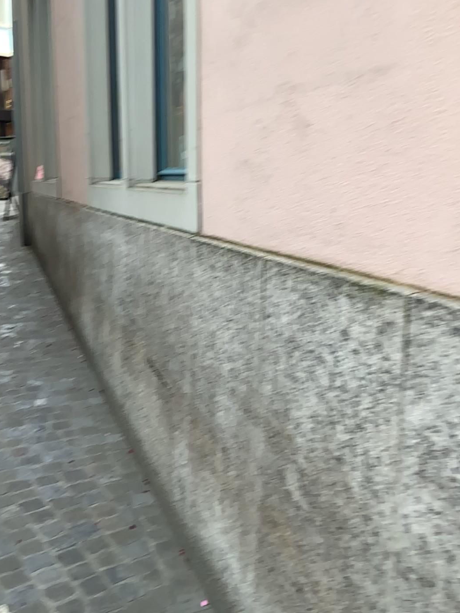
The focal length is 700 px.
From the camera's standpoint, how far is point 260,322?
1770 mm

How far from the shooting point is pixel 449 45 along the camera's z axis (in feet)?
3.60

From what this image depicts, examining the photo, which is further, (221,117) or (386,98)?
(221,117)

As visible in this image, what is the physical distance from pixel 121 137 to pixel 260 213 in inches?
87.6

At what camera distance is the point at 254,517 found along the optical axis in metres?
1.86

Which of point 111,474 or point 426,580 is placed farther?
point 111,474

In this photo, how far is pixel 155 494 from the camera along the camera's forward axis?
2.79 meters

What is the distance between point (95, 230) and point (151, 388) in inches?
51.0

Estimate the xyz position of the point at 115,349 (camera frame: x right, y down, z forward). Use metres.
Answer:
(-0.54, 0.20, 3.32)

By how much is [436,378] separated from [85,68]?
3717 millimetres

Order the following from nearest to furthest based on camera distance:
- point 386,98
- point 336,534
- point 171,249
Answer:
point 386,98
point 336,534
point 171,249

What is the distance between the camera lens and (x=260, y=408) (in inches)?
70.5

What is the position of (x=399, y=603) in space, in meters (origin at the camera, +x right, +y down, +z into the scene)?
(0.30, 0.52, 1.25)

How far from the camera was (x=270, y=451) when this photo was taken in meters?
1.75

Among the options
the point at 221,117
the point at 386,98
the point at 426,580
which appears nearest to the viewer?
the point at 426,580

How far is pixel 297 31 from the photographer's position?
1551mm

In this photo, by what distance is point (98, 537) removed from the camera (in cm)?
264

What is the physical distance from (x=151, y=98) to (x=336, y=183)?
208 cm

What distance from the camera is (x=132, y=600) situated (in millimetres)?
2305

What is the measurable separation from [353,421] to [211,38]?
1.26m

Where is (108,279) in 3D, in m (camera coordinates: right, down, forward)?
(-0.59, -0.13, 3.42)

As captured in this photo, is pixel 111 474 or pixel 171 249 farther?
pixel 111 474

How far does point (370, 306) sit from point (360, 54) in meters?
0.48
